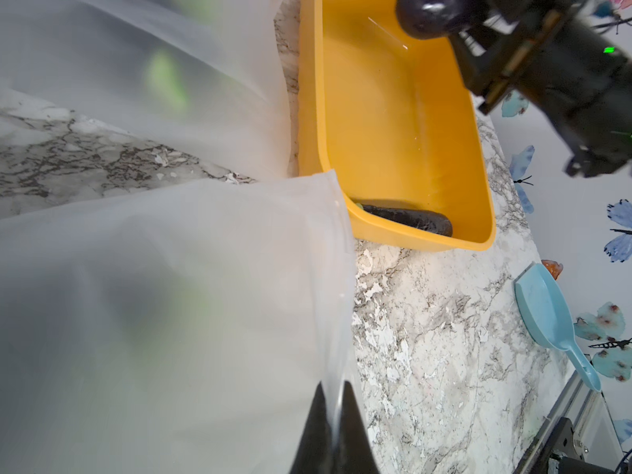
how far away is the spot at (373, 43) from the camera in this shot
386 millimetres
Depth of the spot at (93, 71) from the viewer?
199 millimetres
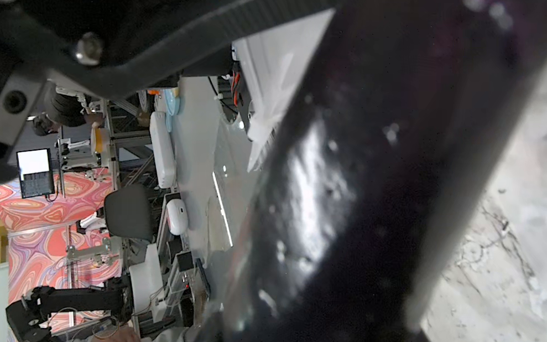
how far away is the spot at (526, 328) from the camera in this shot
160 millimetres
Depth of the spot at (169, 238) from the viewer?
848 millimetres
